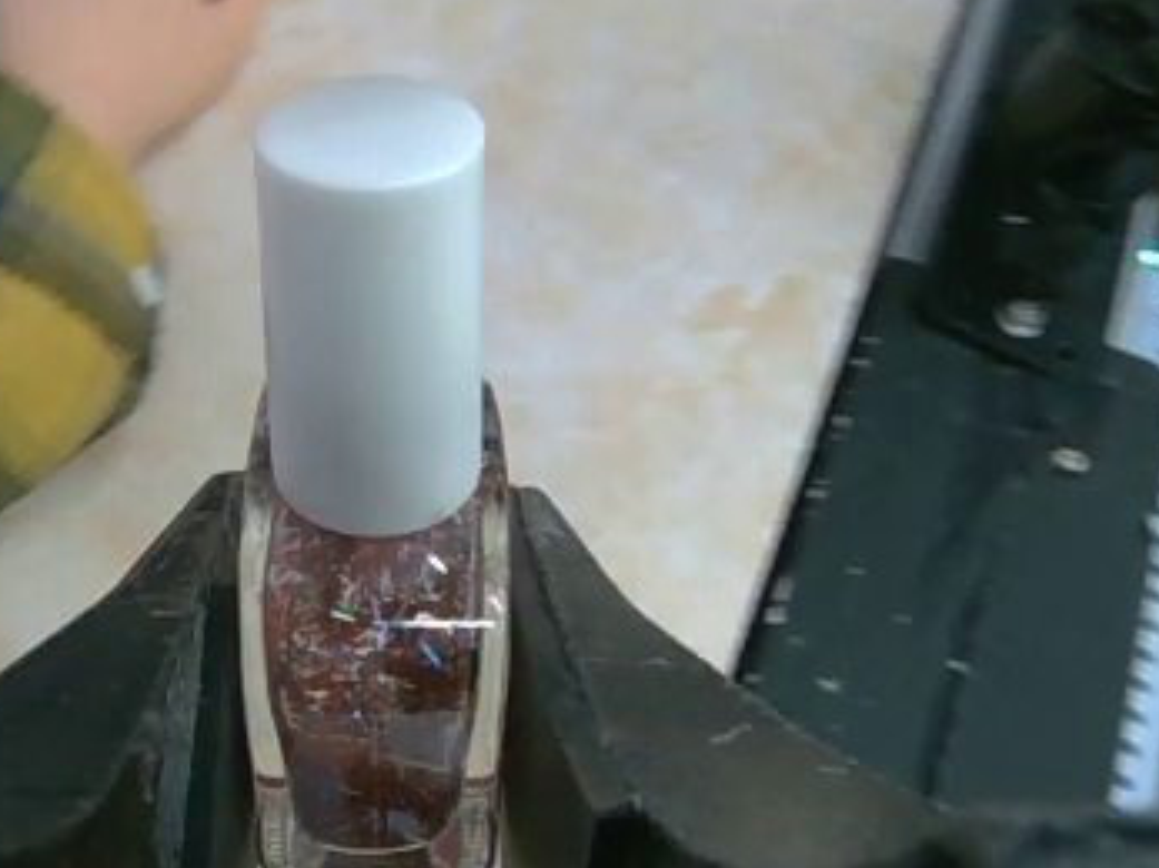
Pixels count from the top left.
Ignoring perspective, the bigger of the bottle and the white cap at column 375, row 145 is the bottle.
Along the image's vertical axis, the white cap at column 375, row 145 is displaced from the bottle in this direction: up.
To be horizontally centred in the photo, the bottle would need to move right.
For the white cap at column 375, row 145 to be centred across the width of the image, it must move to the right.
